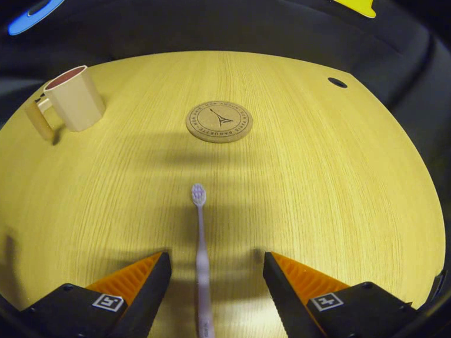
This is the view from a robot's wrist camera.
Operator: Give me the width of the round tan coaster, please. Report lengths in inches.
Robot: 3.6
